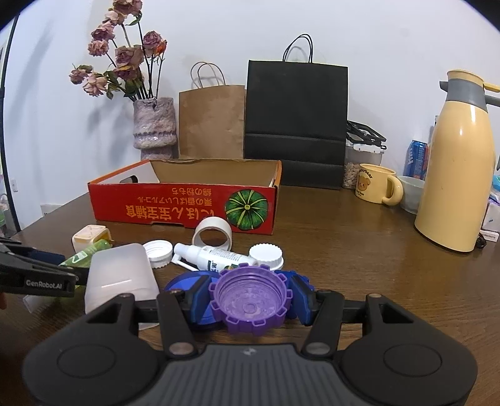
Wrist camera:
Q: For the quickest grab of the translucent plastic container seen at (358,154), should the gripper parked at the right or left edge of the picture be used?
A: Right
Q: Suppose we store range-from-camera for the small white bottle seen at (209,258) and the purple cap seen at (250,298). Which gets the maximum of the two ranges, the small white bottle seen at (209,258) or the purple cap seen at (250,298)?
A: The small white bottle
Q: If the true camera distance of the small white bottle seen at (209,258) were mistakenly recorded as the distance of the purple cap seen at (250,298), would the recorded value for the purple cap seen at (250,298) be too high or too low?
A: Too high
